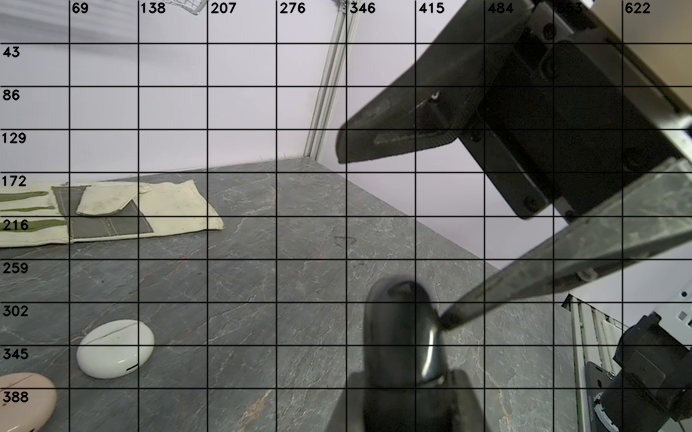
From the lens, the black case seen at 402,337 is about 78 millimetres away.
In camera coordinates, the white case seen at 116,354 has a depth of 309 millimetres.
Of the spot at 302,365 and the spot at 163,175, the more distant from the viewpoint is the spot at 163,175.
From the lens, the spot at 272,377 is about 343 millimetres away.
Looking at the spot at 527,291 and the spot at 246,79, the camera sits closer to the spot at 527,291.
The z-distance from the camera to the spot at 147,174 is 627 millimetres.
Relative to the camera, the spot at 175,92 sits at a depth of 606 millimetres.
